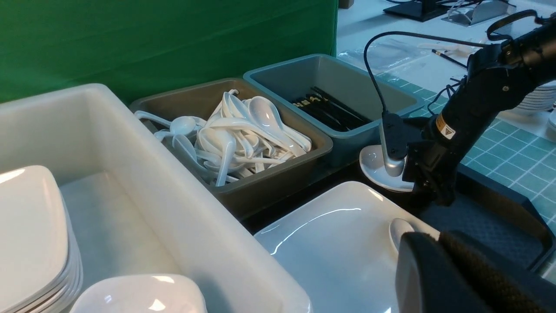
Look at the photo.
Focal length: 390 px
nearest pick (pixel (x=360, y=153), pixel (x=525, y=71)): pixel (x=525, y=71)
camera-to-pixel (x=246, y=24) distance (cm): 79
pixel (x=261, y=108) vs pixel (x=368, y=284) closest: pixel (x=368, y=284)
pixel (x=472, y=73) distance to camera (cm): 45
true distance pixel (x=260, y=140) to pixel (x=525, y=71) (cm): 37
pixel (x=260, y=140) camera distance (cm): 63
